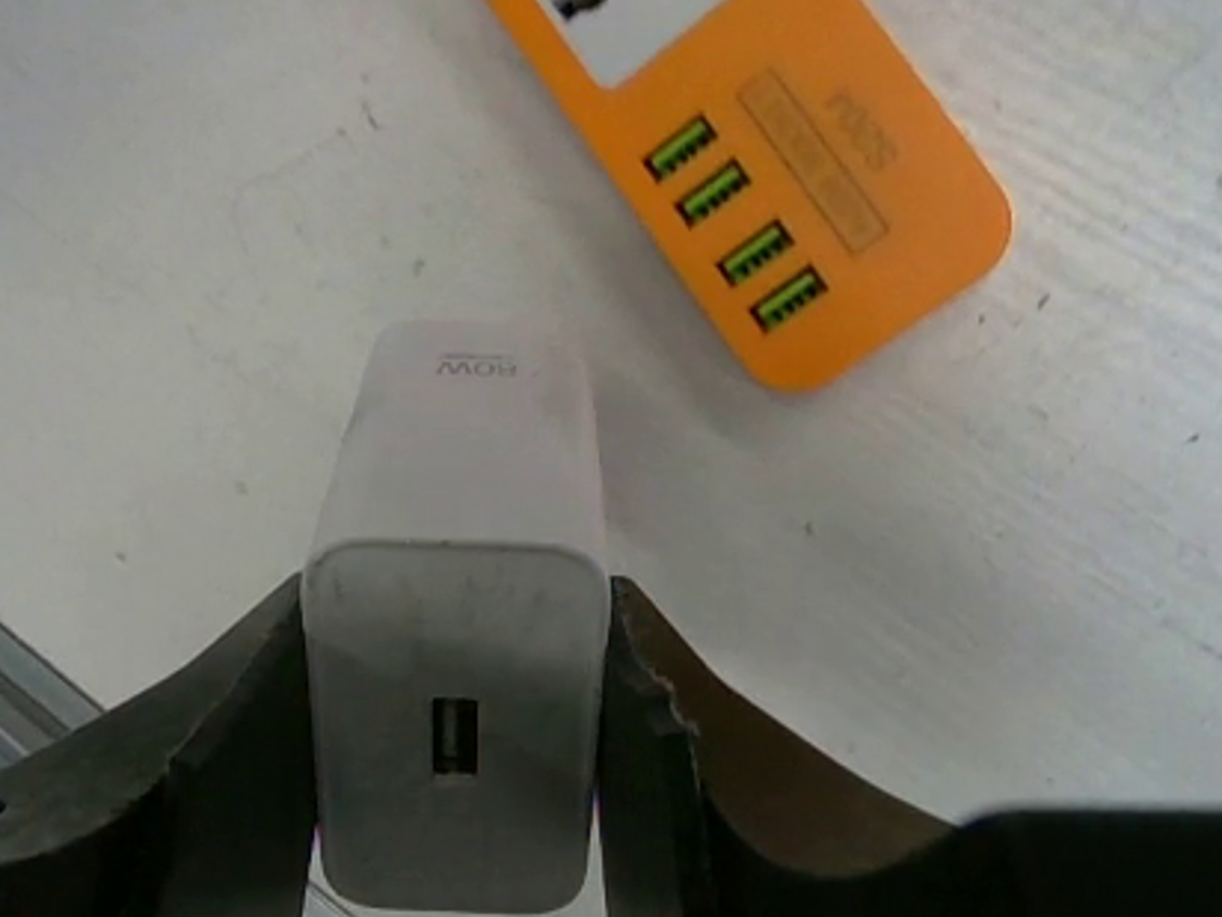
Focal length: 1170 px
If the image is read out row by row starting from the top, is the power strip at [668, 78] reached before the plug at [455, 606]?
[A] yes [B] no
[A] yes
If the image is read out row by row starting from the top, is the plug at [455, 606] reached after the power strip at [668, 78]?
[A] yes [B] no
[A] yes
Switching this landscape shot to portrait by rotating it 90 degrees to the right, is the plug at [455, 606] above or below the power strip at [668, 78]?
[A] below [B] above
[B] above
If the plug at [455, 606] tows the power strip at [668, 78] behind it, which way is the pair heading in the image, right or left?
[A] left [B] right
[A] left
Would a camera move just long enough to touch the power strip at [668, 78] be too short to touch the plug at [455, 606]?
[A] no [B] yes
[A] no
